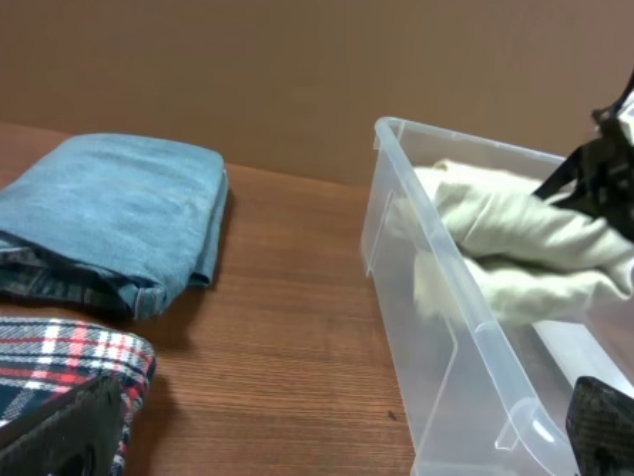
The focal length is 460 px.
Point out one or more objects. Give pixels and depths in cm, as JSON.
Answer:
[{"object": "cloth", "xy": [517, 242], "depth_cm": 32.4}]

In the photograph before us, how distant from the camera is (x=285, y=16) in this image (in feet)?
1.71

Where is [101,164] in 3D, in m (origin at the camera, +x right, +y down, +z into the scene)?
(-0.199, -0.068, 0.442)

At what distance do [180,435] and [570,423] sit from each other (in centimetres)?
23.8

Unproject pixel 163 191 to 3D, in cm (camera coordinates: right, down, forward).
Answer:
(-13.7, -4.2, 42.4)

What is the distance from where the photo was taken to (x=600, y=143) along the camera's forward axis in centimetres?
32.1

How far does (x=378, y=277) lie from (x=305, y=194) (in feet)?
0.64

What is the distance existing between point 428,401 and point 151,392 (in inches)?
6.76

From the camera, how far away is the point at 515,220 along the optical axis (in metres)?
0.32

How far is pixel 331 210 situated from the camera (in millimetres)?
561

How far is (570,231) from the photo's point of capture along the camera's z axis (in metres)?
0.31

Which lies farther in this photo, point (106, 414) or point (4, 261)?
point (4, 261)

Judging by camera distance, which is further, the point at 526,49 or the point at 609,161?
the point at 526,49

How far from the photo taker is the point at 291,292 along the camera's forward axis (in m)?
0.41

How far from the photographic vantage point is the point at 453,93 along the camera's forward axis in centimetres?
57.3

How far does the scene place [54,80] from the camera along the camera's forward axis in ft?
1.80

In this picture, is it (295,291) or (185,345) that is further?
(295,291)

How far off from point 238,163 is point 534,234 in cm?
40.3
